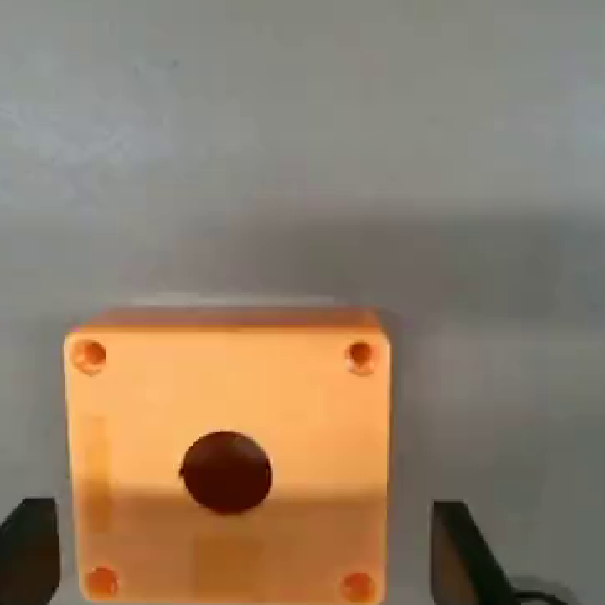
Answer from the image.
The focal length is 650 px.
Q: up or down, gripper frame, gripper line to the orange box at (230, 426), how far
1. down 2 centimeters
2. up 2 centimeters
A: 2
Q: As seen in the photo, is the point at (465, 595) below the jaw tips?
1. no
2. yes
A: 2
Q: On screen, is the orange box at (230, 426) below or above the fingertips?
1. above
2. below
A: 1
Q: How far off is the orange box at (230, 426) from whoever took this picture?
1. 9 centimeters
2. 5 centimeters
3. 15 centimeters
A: 3
